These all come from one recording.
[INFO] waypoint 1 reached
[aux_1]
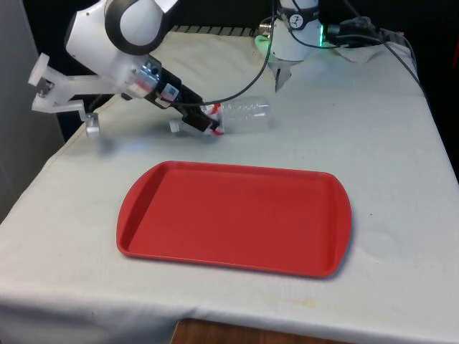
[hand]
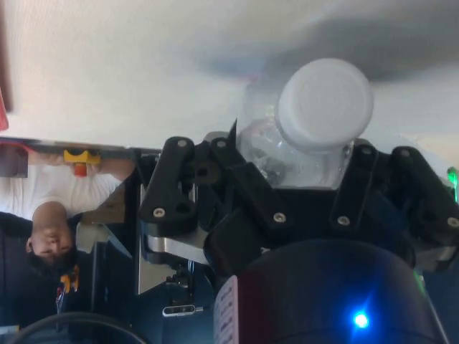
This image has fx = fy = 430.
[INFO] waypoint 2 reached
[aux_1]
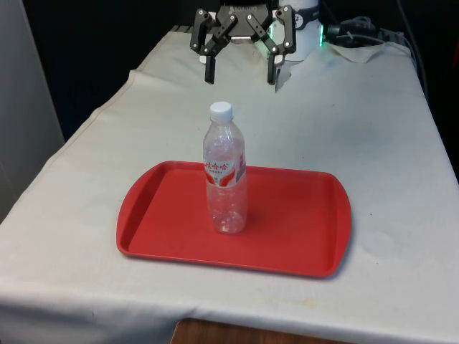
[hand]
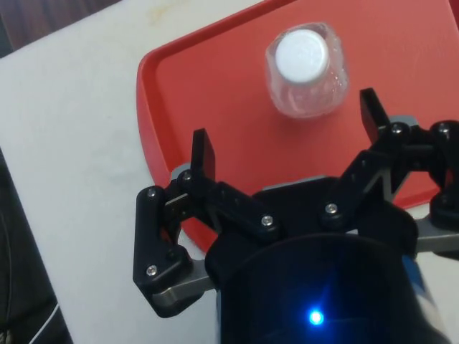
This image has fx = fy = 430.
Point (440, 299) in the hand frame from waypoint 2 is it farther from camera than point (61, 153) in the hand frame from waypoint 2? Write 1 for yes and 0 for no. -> 0
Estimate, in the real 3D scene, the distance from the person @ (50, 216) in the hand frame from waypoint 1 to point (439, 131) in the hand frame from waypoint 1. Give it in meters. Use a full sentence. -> The distance separating the person @ (50, 216) in the hand frame from waypoint 1 and point (439, 131) in the hand frame from waypoint 1 is roughly 1.802 m.
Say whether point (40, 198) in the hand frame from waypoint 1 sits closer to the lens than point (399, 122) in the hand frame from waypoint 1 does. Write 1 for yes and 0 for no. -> 0
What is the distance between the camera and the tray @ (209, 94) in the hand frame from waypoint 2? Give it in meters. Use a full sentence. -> The tray @ (209, 94) in the hand frame from waypoint 2 is at a depth of 0.511 m.
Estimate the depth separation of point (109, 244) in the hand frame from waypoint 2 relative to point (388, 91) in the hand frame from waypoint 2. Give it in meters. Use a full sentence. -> The range offset of point (109, 244) in the hand frame from waypoint 2 beyond point (388, 91) in the hand frame from waypoint 2 is 0.096 m.
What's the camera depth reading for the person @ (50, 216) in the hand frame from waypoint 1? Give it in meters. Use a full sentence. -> The person @ (50, 216) in the hand frame from waypoint 1 appears at a camera distance of 1.912 m.
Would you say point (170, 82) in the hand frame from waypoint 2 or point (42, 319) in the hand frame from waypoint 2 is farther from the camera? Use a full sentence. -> From the camera's viewpoint, the farther of point (170, 82) in the hand frame from waypoint 2 and point (42, 319) in the hand frame from waypoint 2 is point (42, 319) in the hand frame from waypoint 2.
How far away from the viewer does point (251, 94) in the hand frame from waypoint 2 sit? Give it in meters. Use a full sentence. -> From where the picture was taken, point (251, 94) in the hand frame from waypoint 2 is about 0.501 m away.
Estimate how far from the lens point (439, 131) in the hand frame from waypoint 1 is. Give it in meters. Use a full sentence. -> Measured from the camera, point (439, 131) in the hand frame from waypoint 1 is 0.414 m away.
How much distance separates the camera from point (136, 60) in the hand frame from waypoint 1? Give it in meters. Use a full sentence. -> The picture puts point (136, 60) in the hand frame from waypoint 1 at a depth of 0.225 m.
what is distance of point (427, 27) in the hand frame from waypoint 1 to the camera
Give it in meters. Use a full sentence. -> The estimated depth of point (427, 27) in the hand frame from waypoint 1 from the camera is 0.168 m.
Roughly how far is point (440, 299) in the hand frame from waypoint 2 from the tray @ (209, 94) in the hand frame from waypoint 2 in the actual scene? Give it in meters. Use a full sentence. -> The estimated distance from the tray @ (209, 94) in the hand frame from waypoint 2 to point (440, 299) in the hand frame from waypoint 2 is 0.346 m.
